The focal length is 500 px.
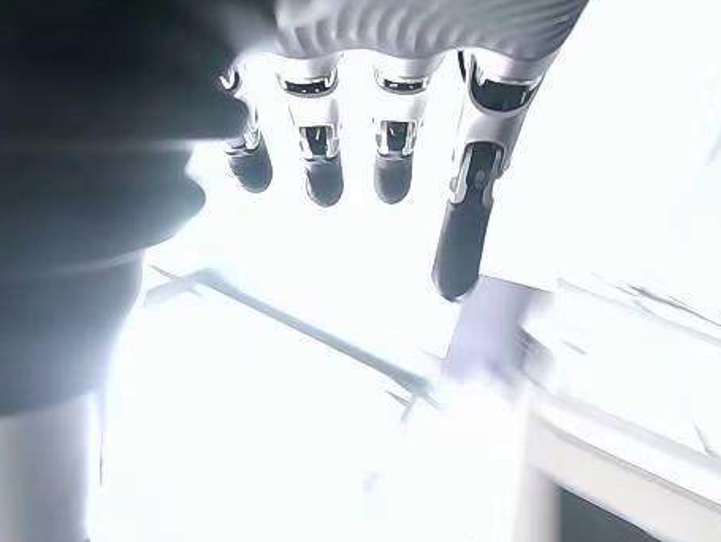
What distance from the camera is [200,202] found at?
60 millimetres

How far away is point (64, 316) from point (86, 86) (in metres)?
0.02

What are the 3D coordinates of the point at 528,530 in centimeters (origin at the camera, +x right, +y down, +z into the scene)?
(15.1, 23.1, 44.5)

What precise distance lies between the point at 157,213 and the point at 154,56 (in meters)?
0.02

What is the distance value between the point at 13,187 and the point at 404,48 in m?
0.06

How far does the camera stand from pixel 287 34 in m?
0.07

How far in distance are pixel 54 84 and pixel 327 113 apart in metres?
0.10

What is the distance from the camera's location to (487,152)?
122 millimetres

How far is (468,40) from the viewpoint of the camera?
0.07m

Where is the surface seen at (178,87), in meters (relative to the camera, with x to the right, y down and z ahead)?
(-0.018, -0.018, 0.050)

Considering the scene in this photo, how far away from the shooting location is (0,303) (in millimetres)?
48

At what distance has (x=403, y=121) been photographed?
0.469 ft

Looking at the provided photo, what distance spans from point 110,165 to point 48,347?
0.02 meters

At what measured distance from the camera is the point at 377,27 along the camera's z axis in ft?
0.23

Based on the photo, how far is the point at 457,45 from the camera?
0.08m

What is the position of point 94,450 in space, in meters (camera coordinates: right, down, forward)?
(-0.033, 0.022, 0.062)

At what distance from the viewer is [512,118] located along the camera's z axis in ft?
0.37
